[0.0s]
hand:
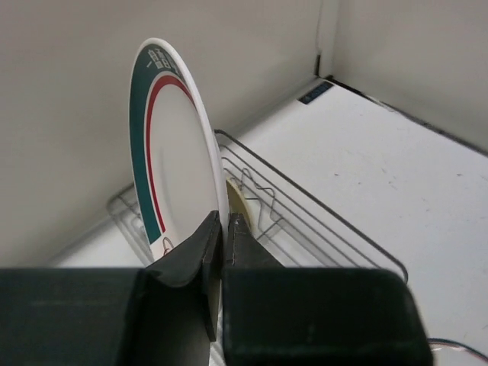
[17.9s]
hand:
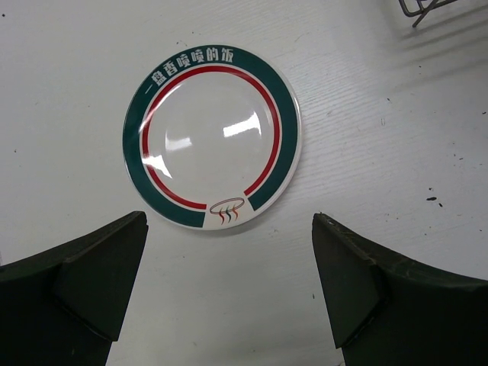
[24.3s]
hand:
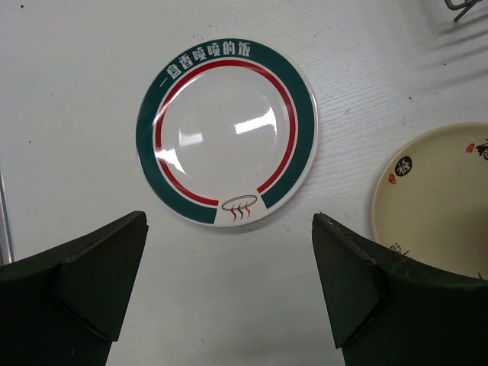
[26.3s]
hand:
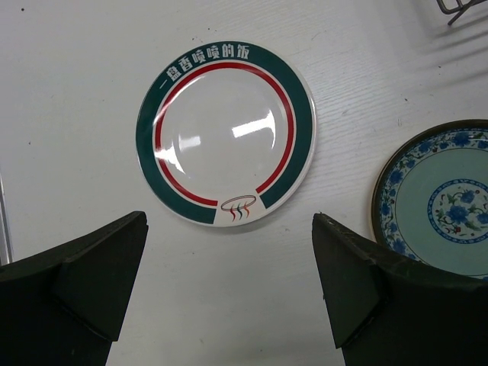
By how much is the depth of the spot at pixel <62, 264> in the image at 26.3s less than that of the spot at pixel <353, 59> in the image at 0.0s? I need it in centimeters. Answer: 70.4 centimetres
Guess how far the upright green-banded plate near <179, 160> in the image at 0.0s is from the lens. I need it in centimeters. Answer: 20.9 centimetres
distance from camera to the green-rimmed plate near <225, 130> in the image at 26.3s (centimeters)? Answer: 29.9 centimetres
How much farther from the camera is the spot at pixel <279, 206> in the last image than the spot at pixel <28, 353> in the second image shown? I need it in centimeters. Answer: 21.8 centimetres
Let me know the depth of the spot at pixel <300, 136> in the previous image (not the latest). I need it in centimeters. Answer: 27.0 centimetres
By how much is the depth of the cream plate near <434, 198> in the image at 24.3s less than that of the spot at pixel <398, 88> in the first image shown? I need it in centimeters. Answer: 48.0 centimetres
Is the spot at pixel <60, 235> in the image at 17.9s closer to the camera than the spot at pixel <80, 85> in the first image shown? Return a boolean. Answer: true
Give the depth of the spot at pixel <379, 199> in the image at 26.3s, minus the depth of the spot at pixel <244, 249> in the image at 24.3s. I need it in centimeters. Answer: -3.9 centimetres
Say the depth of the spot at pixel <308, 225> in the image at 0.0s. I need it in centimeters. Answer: 55.4 centimetres
